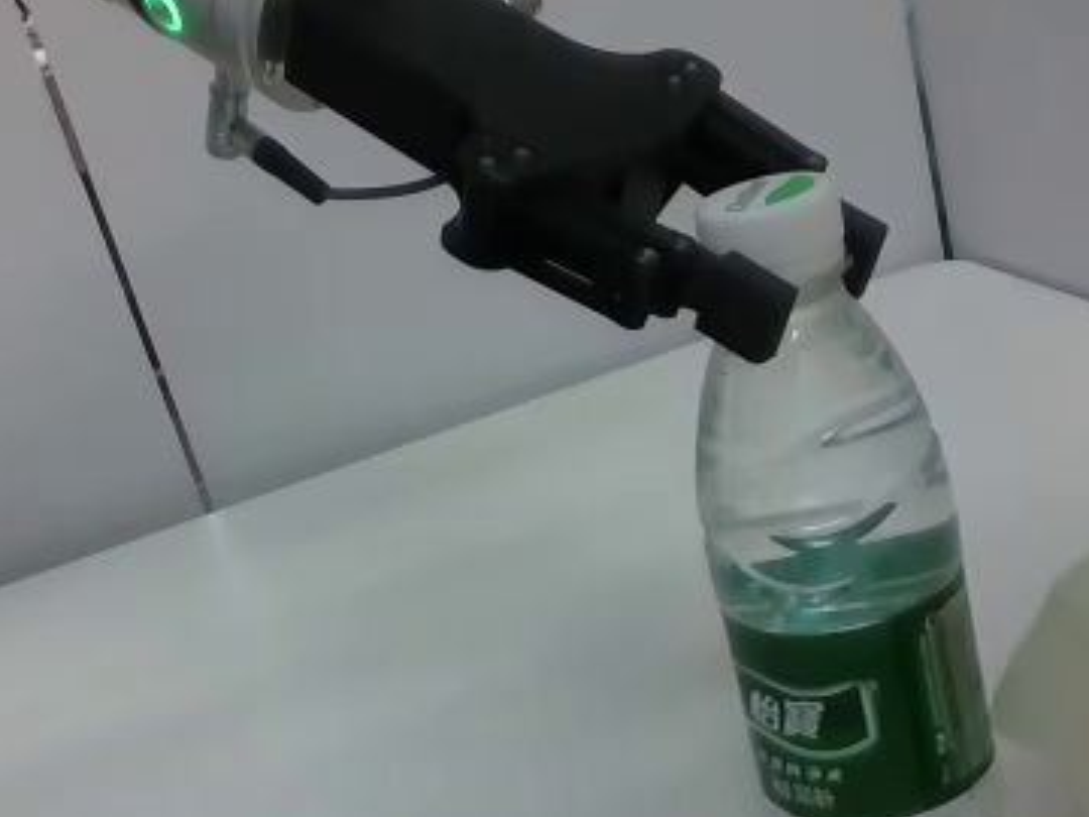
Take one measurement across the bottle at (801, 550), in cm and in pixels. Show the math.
Real size ≈ 5.8 cm
Edge pixels: (713, 566), (957, 523)
Size in the image = √((957 - 713)² + (566 - 523)²) = 248 px
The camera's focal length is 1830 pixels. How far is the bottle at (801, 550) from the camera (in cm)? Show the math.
Depth = focal length × real size / size in the image = 1830 × 5.8 / 248 = 42.8 cm
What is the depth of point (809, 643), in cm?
42.6
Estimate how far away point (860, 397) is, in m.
0.416
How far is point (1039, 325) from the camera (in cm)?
82.3
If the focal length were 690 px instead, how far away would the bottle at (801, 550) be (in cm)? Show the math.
Depth = focal length × real size / size in the image = 690 × 5.8 / 248 = 16.1 cm
